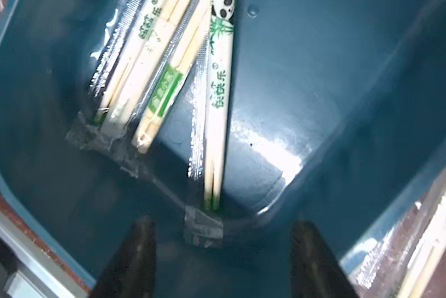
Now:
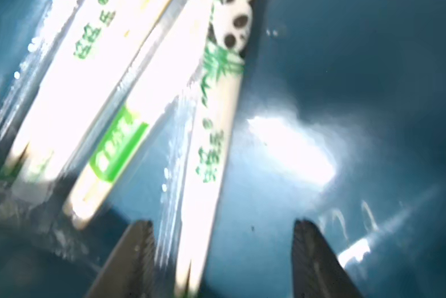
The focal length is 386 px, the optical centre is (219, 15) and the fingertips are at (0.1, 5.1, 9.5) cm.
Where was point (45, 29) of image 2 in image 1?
[122, 22]
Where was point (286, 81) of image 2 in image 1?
[259, 41]
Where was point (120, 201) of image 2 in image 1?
[167, 136]
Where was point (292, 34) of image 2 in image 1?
[259, 12]
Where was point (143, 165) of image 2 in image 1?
[179, 108]
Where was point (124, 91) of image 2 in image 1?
[168, 56]
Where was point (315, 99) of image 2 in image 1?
[275, 51]
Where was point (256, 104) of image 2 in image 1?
[243, 58]
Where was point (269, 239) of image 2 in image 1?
[258, 154]
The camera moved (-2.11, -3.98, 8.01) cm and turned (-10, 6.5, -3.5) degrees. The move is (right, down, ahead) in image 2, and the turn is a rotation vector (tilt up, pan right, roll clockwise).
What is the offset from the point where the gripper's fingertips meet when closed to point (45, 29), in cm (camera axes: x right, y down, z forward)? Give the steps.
In image 1: (122, 22)
Lens distortion: small
With the camera's turn undone = (122, 22) rotated by (10, -6.5, 3.5) degrees = (74, -55)
Disparity in y = -55 - 29 = -84 px
Pixels from centre = -55 - 15 = -70 px
Depth = (focal length × move down - pixels from centre × move ahead) / disparity = (386 × (-3.98) - (-70) × 8.01) / (-84) = (-1536.28 - (-560.7)) / (-84) = -975.58 / (-84) = 11.6 cm
Right of the camera = (x - centre x) × depth / focal length = (45 - 219) × 11.6 / 386 = -5.2 cm
Down from the camera = (y - centre y) × depth / focal length = (29 - 15) × 11.6 / 386 = 0.4 cm
Offset = (right, down, depth) - fingertips = (-5.2, 0.4, 11.6) - (0.1, 5.1, 9.5) = (-5.3, -4.7, 2.1) cm
If I closed now, would that point be between the fingertips? no
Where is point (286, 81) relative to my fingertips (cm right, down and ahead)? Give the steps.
In image 1: (259, 41)
Lens distortion: small
With the camera's turn undone = (259, 41) rotated by (10, -6.5, 3.5) degrees = (215, -26)
Disparity in y = -26 - 81 = -107 px
Pixels from centre = -26 - 15 = -41 px
Depth = (focal length × move down - pixels from centre × move ahead) / disparity = (386 × (-3.98) - (-41) × 8.01) / (-107) = (-1536.28 - (-328.41)) / (-107) = -1207.87 / (-107) = 11.3 cm
Right of the camera = (x - centre x) × depth / focal length = (286 - 219) × 11.3 / 386 = 2.0 cm
Down from the camera = (y - centre y) × depth / focal length = (81 - 15) × 11.3 / 386 = 1.9 cm
Offset = (right, down, depth) - fingertips = (2.0, 1.9, 11.3) - (0.1, 5.1, 9.5) = (1.9, -3.2, 1.8) cm
If I closed now, would that point be between the fingertips? no
